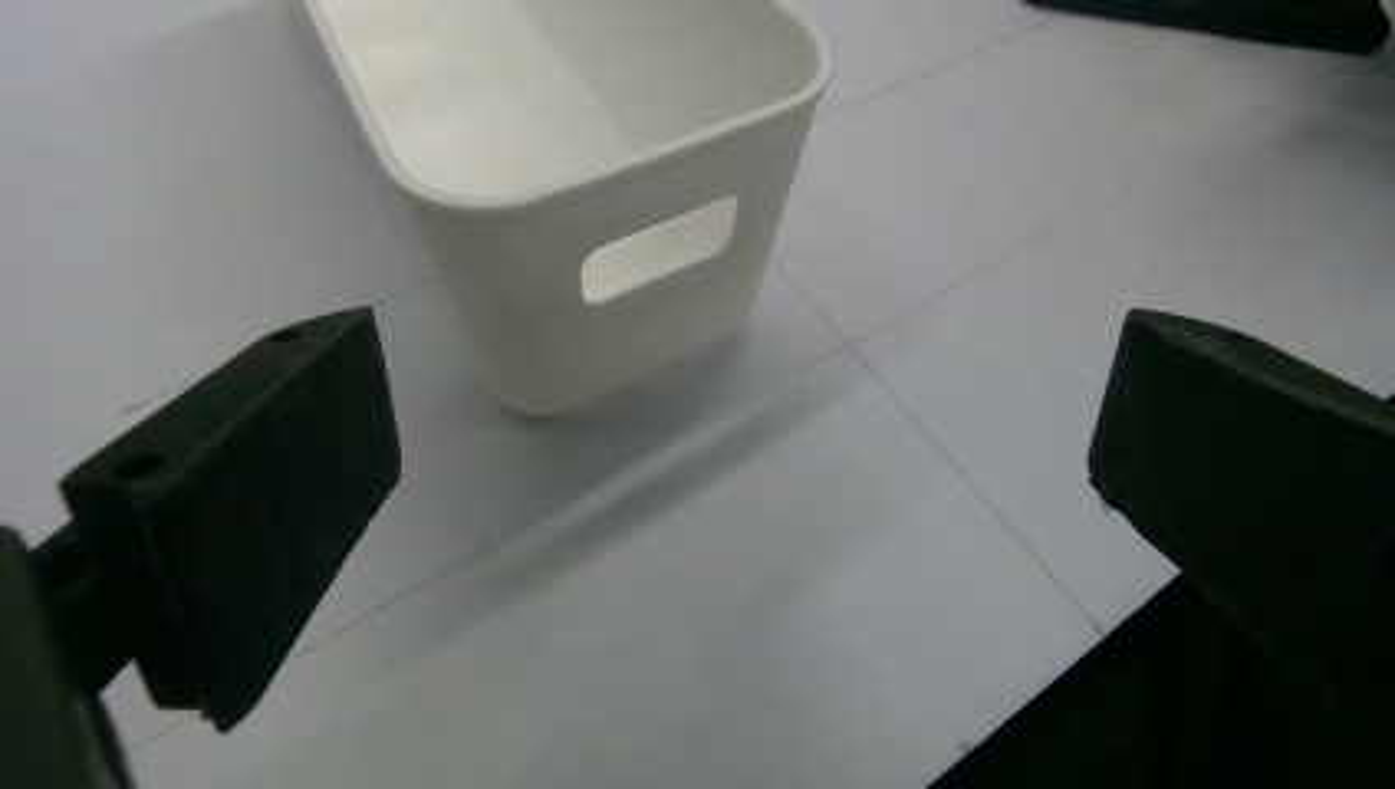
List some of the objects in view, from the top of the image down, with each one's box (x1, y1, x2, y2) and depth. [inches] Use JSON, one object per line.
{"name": "white plastic bin", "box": [303, 0, 832, 414], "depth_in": 5.3}
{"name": "black object", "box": [0, 309, 401, 730], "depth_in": 2.8}
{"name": "black object", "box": [938, 312, 1395, 789], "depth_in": 3.3}

